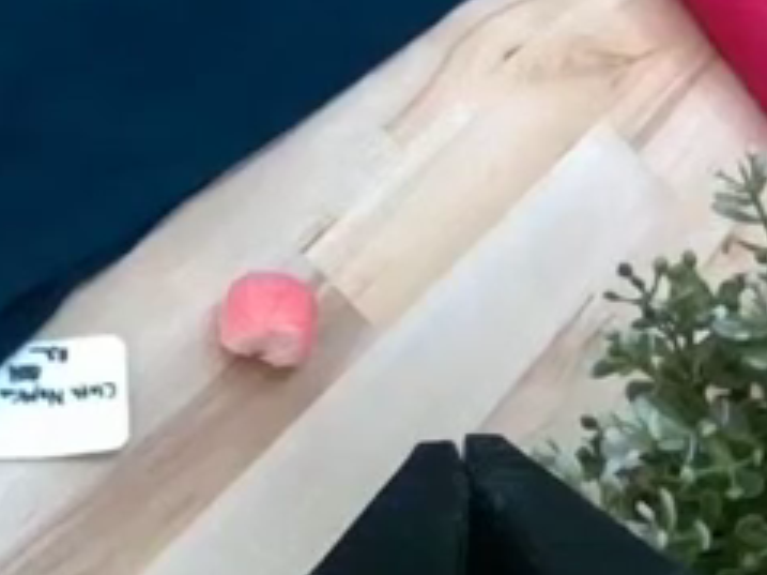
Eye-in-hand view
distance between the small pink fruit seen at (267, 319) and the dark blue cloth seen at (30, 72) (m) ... 0.113
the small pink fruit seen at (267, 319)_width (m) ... 0.029
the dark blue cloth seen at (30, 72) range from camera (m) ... 0.332
